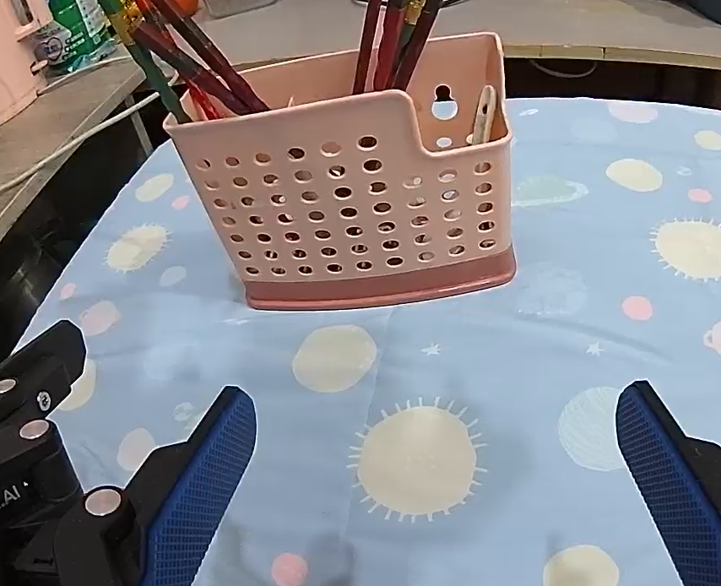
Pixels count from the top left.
From the camera's point of view, which is nearer: pixel column 89, row 455 or pixel column 439, row 457?
Pixel column 439, row 457
From the camera's point of view, which is nearer: pixel column 600, row 578 or pixel column 305, row 380?
Pixel column 600, row 578
Tell me how far into the scene pixel column 501, row 174 sits, measured from the camera.
0.272 m
Give me the range from the camera to pixel column 306, row 548.
0.242 m
Find the distance between pixel column 562, row 426 and the camera.
0.252 m
